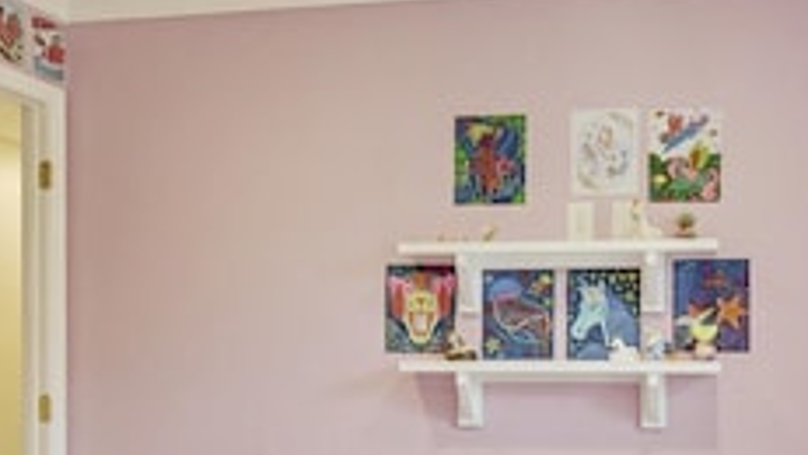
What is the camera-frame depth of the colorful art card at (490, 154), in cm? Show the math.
Edge pixels: (490, 114), (490, 207)
Real size across the view: about 28.2 cm
Size in the image = 207 - 114 = 93 px
Focal length: about 880 px
Distance = focal length * real size / size in the image = 880 * 28.2 / 93 = 266.8 cm
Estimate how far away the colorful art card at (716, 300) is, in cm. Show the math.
Edge pixels: (711, 256), (711, 355)
Real size across the view: about 29.0 cm
Size in the image = 355 - 256 = 99 px
Distance = focal length * real size / size in the image = 880 * 29.0 / 99 = 257.8 cm
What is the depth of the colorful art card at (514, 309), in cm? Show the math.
Edge pixels: (518, 268), (518, 360)
Real size across the view: about 27.9 cm
Size in the image = 360 - 268 = 92 px
Distance = focal length * real size / size in the image = 880 * 27.9 / 92 = 266.9 cm
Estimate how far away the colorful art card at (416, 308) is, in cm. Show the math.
Edge pixels: (420, 261), (420, 355)
Real size across the view: about 28.7 cm
Size in the image = 355 - 261 = 94 px
Distance = focal length * real size / size in the image = 880 * 28.7 / 94 = 268.7 cm
